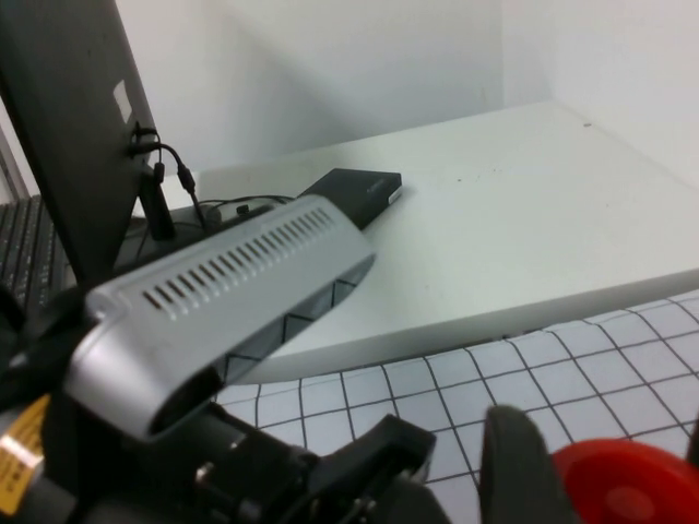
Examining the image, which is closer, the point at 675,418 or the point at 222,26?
the point at 675,418

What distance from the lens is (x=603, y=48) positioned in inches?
35.36

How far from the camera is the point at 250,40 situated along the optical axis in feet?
3.729

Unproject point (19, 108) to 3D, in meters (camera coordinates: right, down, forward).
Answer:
(-0.244, -0.124, 0.504)

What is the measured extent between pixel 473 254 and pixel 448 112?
582 mm

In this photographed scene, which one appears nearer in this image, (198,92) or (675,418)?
(675,418)

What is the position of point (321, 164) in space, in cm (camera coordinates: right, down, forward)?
(-3.1, -16.5, 100.3)

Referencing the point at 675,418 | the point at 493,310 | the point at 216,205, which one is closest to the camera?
the point at 675,418

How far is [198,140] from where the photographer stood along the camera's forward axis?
47.88 inches

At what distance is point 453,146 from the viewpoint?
98.7 centimetres

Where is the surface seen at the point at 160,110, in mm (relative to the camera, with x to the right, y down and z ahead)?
(-324, -289, 1184)

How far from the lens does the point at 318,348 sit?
0.620 metres

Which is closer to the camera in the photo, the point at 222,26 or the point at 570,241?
the point at 570,241

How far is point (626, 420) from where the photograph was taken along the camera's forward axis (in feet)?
1.566

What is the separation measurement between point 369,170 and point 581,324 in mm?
387

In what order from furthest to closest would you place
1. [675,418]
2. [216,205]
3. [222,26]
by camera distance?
[222,26] → [216,205] → [675,418]

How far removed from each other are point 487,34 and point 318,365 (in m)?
0.795

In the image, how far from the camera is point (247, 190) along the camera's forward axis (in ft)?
3.165

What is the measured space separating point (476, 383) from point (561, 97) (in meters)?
0.657

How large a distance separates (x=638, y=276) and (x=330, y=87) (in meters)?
0.709

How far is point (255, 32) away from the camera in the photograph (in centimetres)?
113.0

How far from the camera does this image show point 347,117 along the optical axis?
3.971 feet

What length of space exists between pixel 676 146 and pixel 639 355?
368 millimetres
